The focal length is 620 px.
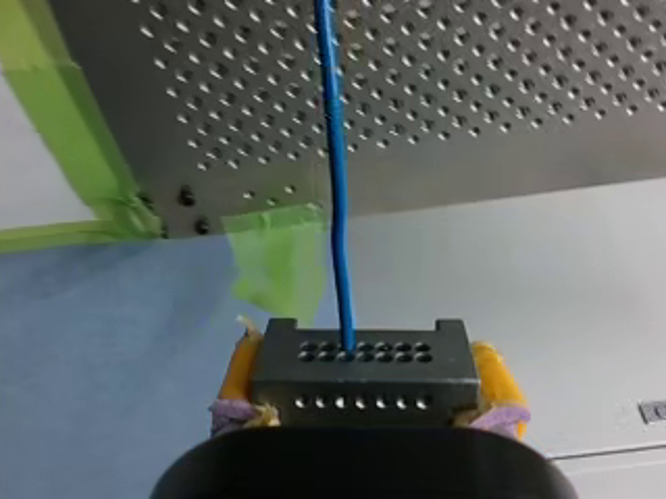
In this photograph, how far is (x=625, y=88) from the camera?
0.387 m

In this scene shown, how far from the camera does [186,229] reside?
47.2 cm

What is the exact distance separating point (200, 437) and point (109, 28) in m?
0.449

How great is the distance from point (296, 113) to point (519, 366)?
0.593 m

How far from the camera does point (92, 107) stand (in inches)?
15.29

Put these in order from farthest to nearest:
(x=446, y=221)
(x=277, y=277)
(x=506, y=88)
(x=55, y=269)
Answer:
(x=446, y=221) → (x=55, y=269) → (x=277, y=277) → (x=506, y=88)

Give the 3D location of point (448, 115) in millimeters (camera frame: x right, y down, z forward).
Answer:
(73, -85, 398)

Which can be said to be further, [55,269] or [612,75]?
[55,269]

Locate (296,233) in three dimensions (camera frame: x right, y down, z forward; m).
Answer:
(-0.027, -0.012, 0.474)

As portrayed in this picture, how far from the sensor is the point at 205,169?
42.9 centimetres

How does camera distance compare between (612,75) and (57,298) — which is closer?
(612,75)

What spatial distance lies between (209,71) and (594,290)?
66.8 centimetres

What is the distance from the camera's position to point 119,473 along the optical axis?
67.6cm

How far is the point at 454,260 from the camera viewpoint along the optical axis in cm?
79.2

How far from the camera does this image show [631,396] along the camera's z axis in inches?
31.75

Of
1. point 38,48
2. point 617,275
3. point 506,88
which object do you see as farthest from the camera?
point 617,275

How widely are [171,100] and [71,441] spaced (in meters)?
0.424

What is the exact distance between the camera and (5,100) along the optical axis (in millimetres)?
385

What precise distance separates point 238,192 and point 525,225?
45.5 centimetres

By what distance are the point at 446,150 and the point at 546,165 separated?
0.242 ft

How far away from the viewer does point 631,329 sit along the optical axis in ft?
2.842

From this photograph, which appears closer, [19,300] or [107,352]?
[19,300]

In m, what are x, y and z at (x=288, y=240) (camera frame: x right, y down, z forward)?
(-0.034, -0.007, 0.477)
